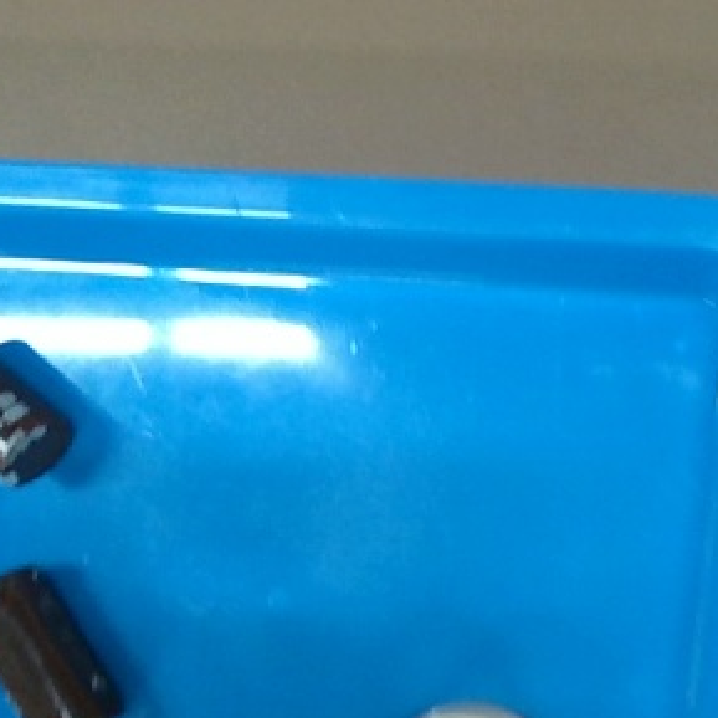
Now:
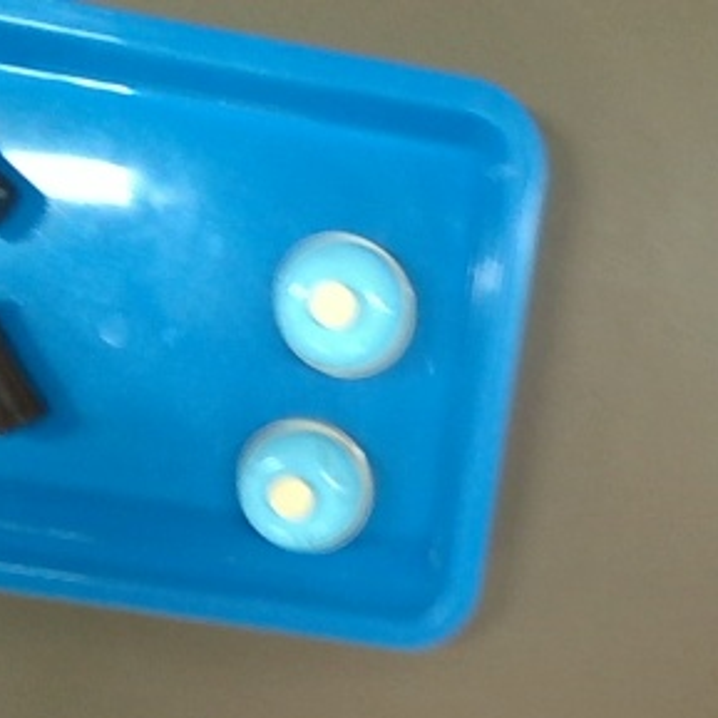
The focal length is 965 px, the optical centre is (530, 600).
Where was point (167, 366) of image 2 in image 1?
[279, 639]
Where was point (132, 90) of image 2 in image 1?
[225, 273]
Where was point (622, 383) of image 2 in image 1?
out of view
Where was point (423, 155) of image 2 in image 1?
[631, 313]
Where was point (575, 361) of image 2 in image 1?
out of view
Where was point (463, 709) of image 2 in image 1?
out of view
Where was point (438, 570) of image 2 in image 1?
out of view
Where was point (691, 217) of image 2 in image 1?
out of view
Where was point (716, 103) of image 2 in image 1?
out of view
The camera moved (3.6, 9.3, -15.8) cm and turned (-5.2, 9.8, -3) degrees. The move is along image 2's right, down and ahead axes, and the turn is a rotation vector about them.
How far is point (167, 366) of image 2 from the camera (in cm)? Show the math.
In image 1: (279, 639)
Lens distortion: small
Without the rotation = (279, 639) rotated by (5.2, -9.8, 3) degrees = (93, 532)
Parallax in y = 532 - 366 = 166 px
Pixels from centre = 532 - 600 = -68 px
Depth = (focal length × move down - pixels from centre × move ahead) / parallax = (965 × 9.3 - (-68) × (-15.8)) / 166 = (8974.5 - 1074.4) / 166 = 7900.1 / 166 = 47.6 cm
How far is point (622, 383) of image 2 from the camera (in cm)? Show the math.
In image 1: out of view, so can't triangulate
Estimated depth ≈ 48.1 cm
